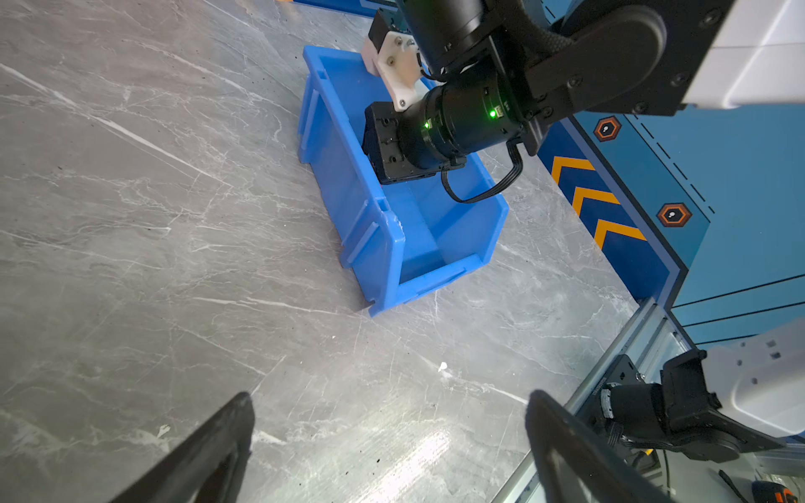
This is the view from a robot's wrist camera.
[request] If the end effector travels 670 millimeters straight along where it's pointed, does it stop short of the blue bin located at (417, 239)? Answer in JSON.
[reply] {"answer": false}
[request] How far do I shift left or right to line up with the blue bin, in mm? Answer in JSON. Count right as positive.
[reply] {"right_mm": 36}
